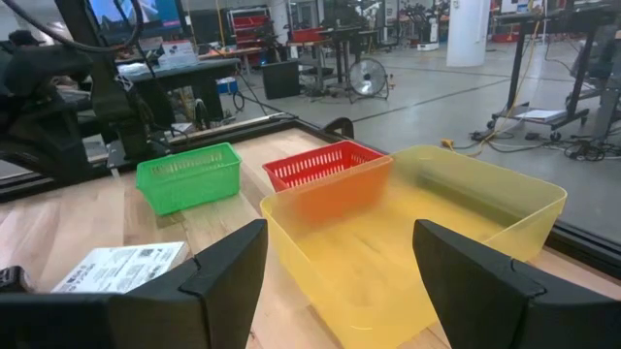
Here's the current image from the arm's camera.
What is the depth value of the green basket at x=184, y=179, in inches? Roughly 18.1 inches.
I'm about to grab the green basket at x=184, y=179. How wide is it, in inches? That'd be about 5.5 inches.
Find the depth of the red basket at x=305, y=168. In inches, please. Its depth is about 19.1 inches.
